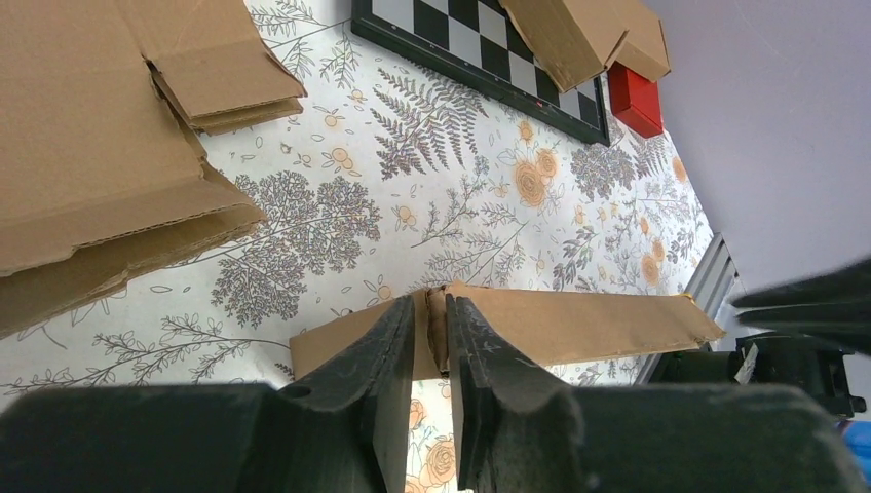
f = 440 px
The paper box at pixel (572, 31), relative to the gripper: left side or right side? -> right
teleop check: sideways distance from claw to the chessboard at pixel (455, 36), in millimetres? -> 16 millimetres right
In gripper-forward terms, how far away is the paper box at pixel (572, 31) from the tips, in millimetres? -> roughly 328 millimetres
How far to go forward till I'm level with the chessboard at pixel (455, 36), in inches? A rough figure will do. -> roughly 11 inches
